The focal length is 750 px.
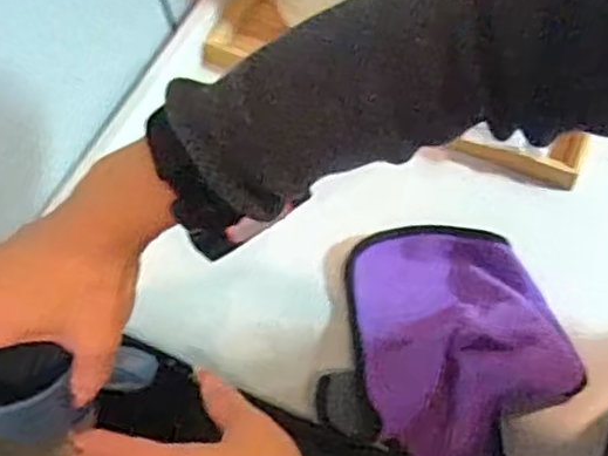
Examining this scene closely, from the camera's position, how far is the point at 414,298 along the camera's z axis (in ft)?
1.728

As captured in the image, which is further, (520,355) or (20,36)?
(20,36)

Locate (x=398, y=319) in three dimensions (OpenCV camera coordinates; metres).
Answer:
(0.066, 0.064, 0.520)

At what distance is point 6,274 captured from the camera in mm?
370

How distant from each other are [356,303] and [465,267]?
82 millimetres

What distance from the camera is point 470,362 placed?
48.8cm

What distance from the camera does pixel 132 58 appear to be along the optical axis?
60.8cm

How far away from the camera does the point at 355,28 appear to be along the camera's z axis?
332 millimetres

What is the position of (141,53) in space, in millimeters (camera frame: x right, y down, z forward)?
(-130, -140, 607)

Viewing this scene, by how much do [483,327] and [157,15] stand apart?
343mm

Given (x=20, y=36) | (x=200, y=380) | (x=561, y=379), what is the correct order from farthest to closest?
1. (x=20, y=36)
2. (x=561, y=379)
3. (x=200, y=380)

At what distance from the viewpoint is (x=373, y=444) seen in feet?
1.545

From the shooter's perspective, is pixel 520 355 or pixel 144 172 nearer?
pixel 144 172

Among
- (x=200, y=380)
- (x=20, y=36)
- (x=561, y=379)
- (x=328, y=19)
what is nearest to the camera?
(x=328, y=19)

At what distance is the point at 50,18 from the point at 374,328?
12.94 inches

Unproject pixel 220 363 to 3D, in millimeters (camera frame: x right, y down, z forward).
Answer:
(-57, 94, 527)

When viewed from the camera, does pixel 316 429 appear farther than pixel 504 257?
No

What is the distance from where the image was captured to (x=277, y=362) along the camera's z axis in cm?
52.1

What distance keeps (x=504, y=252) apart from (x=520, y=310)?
0.044 metres

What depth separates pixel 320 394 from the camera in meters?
0.495

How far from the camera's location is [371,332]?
520mm

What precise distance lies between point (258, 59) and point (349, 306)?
0.239 meters

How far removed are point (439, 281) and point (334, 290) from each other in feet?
0.249
